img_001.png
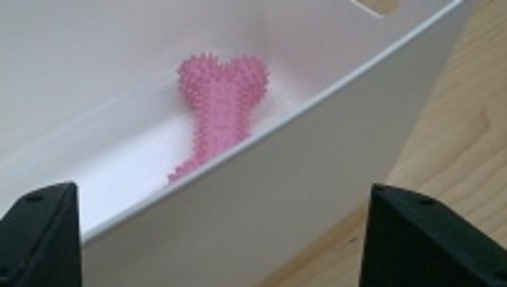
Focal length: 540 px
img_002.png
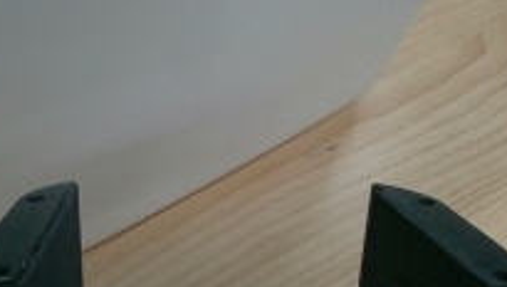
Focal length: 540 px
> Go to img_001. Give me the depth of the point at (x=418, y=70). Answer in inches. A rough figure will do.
9 in
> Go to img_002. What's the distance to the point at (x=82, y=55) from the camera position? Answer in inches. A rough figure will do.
5 in
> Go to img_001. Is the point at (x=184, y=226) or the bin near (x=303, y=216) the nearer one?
the point at (x=184, y=226)
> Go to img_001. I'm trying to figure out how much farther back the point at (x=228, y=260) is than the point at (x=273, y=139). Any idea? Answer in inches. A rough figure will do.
2 in
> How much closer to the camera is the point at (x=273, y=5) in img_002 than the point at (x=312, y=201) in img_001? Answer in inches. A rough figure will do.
3 in
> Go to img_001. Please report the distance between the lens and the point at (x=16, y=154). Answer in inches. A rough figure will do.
12 in
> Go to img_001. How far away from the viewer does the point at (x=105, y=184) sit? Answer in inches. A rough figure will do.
12 in
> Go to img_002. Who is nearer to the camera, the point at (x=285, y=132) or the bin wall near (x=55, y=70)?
the bin wall near (x=55, y=70)
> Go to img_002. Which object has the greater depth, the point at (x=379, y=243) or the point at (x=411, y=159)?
the point at (x=411, y=159)
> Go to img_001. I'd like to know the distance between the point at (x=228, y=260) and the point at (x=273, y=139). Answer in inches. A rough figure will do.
3 in
